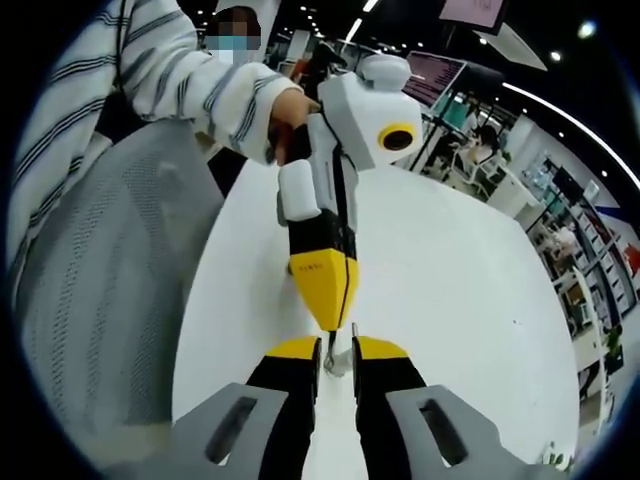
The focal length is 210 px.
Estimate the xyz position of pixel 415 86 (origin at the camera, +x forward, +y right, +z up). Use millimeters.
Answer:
(547, 299, 555)

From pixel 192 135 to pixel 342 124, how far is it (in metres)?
0.228

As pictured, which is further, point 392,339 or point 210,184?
point 210,184

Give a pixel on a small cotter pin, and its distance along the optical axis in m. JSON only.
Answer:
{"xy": [329, 357], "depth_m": 0.196}

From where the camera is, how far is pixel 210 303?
0.652 ft

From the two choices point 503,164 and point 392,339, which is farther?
point 503,164

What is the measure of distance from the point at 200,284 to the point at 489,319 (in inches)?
18.22

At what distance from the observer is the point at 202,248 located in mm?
251

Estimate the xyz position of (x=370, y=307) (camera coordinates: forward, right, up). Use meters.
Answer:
(0.254, 0.050, -0.079)

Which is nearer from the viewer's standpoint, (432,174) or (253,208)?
(253,208)

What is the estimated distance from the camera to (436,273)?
32.9 cm

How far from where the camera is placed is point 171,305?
19.1 cm

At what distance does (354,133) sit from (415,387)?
14.7 cm

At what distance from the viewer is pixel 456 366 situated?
0.223 m

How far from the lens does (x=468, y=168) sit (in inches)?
72.35

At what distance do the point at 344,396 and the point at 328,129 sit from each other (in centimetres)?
23.7

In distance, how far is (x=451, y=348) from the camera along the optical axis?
24.1cm

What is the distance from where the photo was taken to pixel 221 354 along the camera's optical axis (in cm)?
16.9
